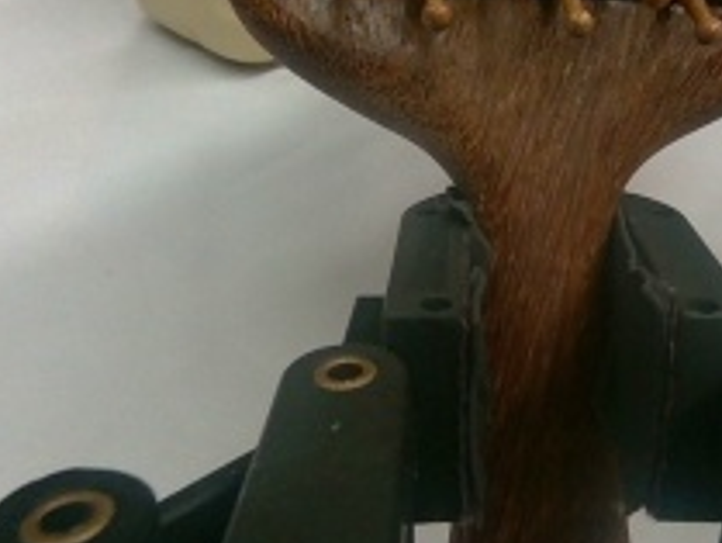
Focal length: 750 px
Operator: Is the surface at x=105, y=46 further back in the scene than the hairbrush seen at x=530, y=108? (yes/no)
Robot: yes
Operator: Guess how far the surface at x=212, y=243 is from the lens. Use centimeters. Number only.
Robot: 24.4
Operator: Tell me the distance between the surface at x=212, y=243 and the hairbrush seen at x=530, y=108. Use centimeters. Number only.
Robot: 16.5
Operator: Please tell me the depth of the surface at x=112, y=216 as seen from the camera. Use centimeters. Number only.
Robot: 25.4
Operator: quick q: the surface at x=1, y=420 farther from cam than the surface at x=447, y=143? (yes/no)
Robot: yes
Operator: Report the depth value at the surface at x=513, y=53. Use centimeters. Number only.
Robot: 9.4
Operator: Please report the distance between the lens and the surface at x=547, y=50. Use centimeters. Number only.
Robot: 9.4
